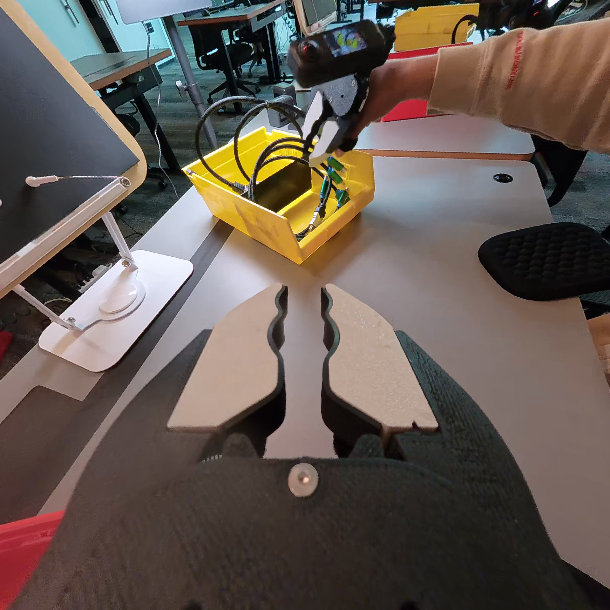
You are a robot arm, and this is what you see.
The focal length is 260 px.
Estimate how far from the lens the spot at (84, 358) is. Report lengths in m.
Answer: about 0.376 m
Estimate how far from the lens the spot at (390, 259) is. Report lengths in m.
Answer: about 0.428 m
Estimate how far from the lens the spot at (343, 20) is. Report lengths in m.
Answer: about 3.489 m
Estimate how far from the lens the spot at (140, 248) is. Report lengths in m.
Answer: about 0.522 m
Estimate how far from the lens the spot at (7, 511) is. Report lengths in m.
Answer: about 0.275 m
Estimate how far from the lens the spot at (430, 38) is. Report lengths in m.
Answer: about 1.039 m
